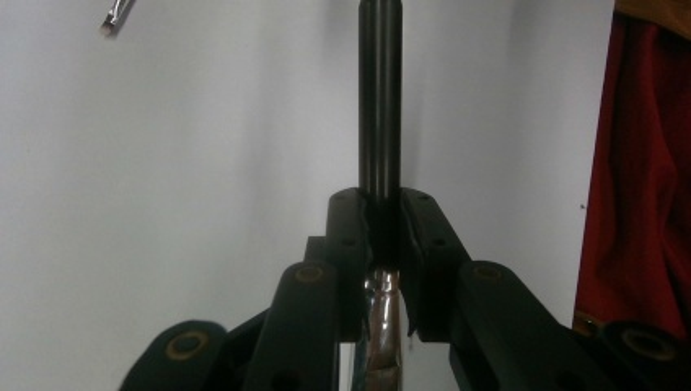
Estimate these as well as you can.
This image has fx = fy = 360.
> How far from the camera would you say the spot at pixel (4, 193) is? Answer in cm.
17 cm
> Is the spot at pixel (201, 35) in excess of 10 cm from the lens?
yep
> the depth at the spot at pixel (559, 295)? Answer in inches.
6 in
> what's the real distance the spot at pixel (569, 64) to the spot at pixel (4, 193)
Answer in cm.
28 cm
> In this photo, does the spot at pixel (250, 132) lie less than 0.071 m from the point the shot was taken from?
nope
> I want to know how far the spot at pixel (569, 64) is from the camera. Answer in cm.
18 cm
